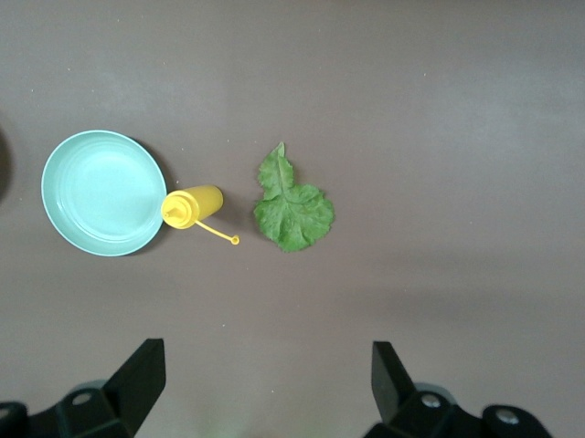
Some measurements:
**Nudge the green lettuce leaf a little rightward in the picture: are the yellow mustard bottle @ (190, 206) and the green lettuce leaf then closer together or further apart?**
further apart

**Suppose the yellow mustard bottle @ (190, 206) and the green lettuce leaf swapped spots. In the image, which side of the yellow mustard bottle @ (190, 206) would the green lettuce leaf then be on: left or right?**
left

